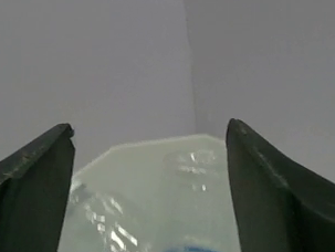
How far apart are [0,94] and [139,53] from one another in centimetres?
22.9

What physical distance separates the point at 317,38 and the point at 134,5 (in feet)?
0.92

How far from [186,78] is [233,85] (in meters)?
0.11

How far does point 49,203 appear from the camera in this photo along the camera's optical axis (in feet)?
0.41

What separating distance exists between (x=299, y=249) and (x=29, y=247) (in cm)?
6.4

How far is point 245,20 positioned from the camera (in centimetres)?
63.0

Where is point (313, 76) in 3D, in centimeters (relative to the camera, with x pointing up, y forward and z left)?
(6.6, 58.0, -19.5)

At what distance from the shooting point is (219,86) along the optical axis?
74.6cm

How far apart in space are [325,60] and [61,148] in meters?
0.48

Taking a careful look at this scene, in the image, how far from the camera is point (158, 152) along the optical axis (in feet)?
1.40

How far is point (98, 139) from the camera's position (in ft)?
2.36

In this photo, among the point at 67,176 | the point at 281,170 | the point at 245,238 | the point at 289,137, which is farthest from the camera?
the point at 289,137

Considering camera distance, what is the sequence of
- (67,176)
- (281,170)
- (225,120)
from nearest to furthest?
(281,170) < (67,176) < (225,120)

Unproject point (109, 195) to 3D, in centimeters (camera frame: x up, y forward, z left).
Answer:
(-6.4, 41.6, 5.5)

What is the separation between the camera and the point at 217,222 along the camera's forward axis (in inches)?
17.32

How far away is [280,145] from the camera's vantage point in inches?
27.15

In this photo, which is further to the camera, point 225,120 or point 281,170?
point 225,120

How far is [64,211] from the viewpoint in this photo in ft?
0.47

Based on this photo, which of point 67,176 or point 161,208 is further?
point 161,208

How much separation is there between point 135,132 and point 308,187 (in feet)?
2.22

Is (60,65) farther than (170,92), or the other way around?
(170,92)

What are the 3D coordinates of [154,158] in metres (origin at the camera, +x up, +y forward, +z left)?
(-0.031, 0.427, 0.013)

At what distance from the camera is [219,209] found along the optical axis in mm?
436
